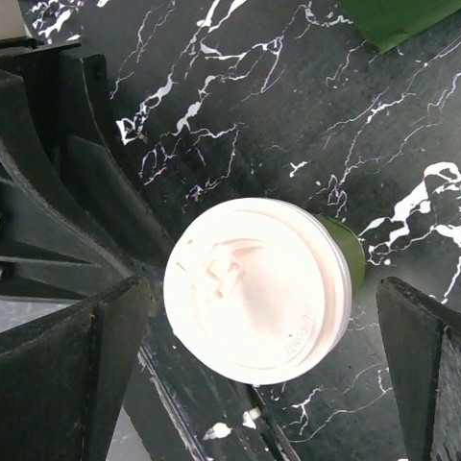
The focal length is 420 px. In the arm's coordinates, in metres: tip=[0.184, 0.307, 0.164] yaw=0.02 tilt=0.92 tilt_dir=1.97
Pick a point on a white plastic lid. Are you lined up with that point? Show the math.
White plastic lid: at (256, 287)
Spot straight below the gripper: (300, 271)
Offset right in the image ≈ -0.020 m
Offset up in the image ≈ -0.009 m
Image right, in the arm's axes = (cos(yaw), sin(yaw)) = (cos(0.02), sin(0.02)) = (1.000, 0.020)
Image up, in the arm's axes = (-sin(yaw), cos(yaw)) = (-0.020, 1.000)
Move = offset right × image right + offset up × image up = -0.020 × (1.000, 0.020) + (-0.009) × (-0.020, 1.000) = (-0.020, -0.009) m
Target = tip + move = (0.184, 0.307) + (-0.020, -0.009) = (0.164, 0.298) m
Distance to move = √((-0.020)² + (-0.009)²) = 0.022 m
Lined up (within 0.02 m)? 0.022 ≥ 0.02, so no
